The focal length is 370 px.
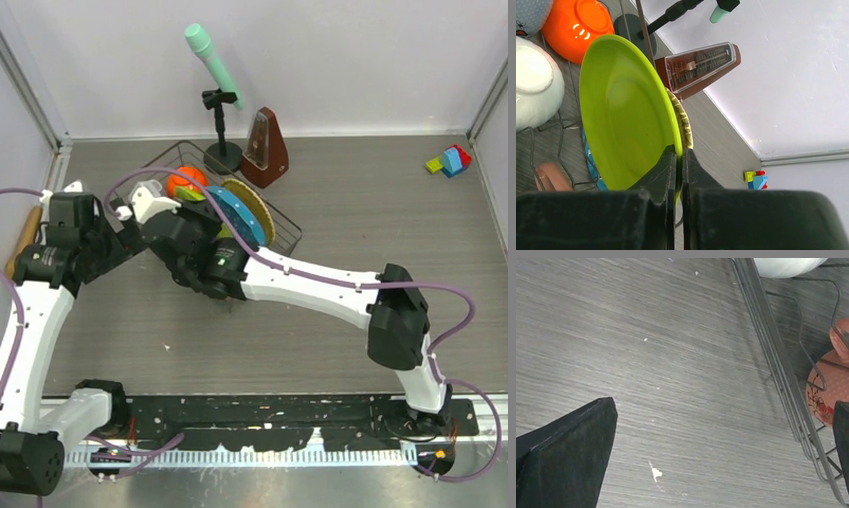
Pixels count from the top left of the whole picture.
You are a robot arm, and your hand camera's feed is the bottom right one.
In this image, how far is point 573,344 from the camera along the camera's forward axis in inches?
12.50

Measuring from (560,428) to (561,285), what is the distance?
218mm

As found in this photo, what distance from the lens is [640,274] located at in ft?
1.033

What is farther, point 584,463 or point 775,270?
point 775,270

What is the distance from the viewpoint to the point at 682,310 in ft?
1.085

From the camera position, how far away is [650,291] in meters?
0.320

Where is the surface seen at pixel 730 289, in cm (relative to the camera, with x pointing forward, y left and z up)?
(33.6, -4.4, 8.6)

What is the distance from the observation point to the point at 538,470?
97 mm

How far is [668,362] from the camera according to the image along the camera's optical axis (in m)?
0.340

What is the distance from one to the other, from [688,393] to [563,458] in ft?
0.804

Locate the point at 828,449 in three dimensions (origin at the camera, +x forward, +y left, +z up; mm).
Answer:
(407, -164, -75)

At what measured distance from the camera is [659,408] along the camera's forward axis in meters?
0.349

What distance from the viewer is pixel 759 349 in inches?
14.05

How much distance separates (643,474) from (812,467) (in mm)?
187

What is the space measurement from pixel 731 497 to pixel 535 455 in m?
0.325

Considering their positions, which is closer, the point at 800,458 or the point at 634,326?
the point at 634,326

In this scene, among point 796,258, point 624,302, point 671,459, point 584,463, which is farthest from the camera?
point 671,459

